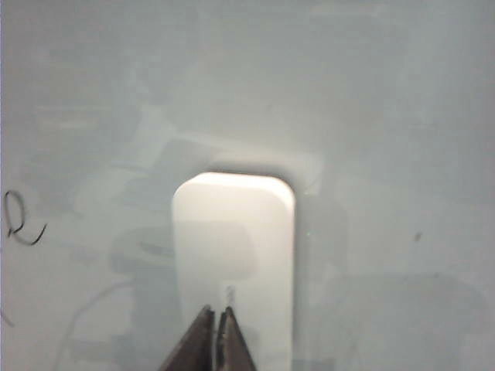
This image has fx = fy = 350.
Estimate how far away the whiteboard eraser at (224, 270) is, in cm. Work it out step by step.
True size ≈ 6.3 cm
Endpoints: (176, 270), (293, 272)
Size in pixels = √((293 − 176)² + (272 − 270)²) = 117 px
Distance = focal length × true size ÷ size in pixels = 350 × 6.3 ÷ 117 = 18.8 cm
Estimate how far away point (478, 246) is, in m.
0.170
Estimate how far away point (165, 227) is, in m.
0.210
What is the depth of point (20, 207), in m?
0.227
